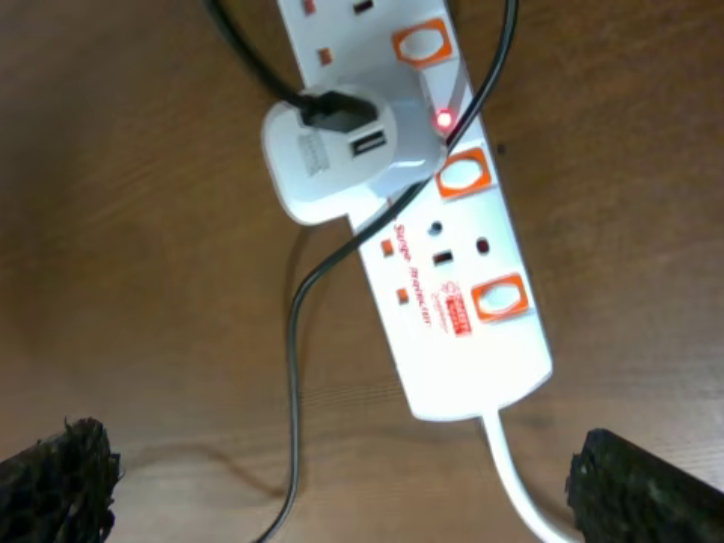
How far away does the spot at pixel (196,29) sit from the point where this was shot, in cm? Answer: 25.4 centimetres.
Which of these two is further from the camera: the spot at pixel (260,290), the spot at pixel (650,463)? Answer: My answer is the spot at pixel (260,290).
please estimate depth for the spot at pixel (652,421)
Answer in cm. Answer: It's 21.9 centimetres away.
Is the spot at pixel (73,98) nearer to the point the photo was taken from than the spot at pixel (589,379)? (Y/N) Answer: N.
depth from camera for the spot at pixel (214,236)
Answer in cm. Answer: It's roughly 27.4 centimetres from the lens.
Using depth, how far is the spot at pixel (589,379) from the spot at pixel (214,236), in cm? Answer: 20.4 centimetres or so.
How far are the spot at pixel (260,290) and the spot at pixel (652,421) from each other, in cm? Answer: My estimate is 20.0 centimetres.
